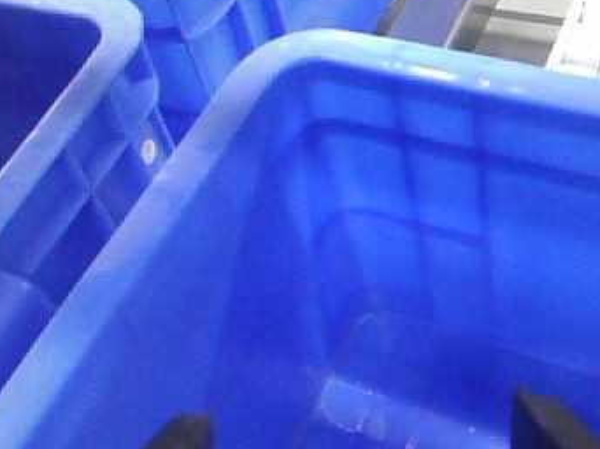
In terms of distance to the camera, between the spot at pixel column 174, row 79 and the spot at pixel column 257, row 62 the larger belongs to the spot at pixel column 174, row 79.
The distance between the lens and the spot at pixel column 534, row 135 is 25.7 cm.
When the spot at pixel column 442, row 76 and the spot at pixel column 407, row 167 are compared by distance to the camera, the closer is the spot at pixel column 442, row 76.
